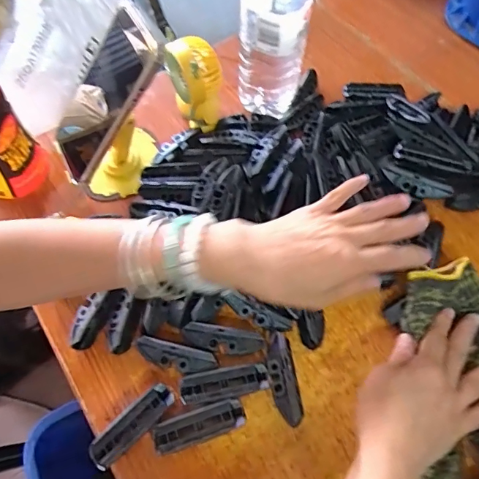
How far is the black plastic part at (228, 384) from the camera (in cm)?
36.2
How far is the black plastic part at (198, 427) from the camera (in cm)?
34.9
